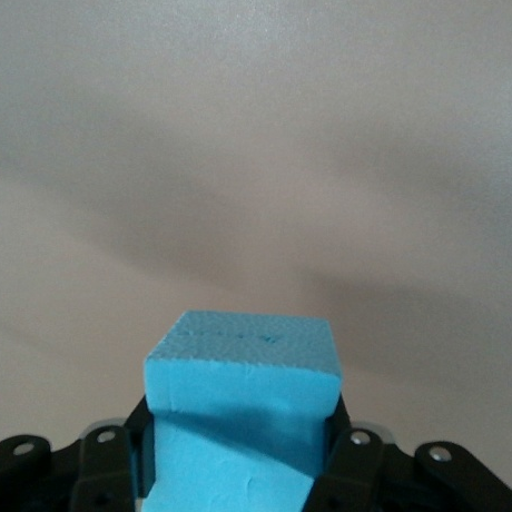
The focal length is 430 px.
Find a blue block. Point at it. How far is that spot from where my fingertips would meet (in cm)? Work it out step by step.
Where the fingertips would meet: at (245, 412), depth ≈ 16.4 cm
Blue block: at (243, 386), depth ≈ 12.1 cm
Ahead = object depth - fingertip depth = 12.1 - 16.4 = -4.3 cm
Right of the fingertips ≈ 0.2 cm
Down from the fingertips ≈ -2.4 cm
Distance = sqrt(ahead^2 + right^2 + down^2) = sqrt((-4.3)^2 + 0.2^2 + (-2.4)^2) = 4.9 cm
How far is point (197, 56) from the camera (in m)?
0.250
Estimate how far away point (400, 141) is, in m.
0.250
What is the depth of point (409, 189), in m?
0.260
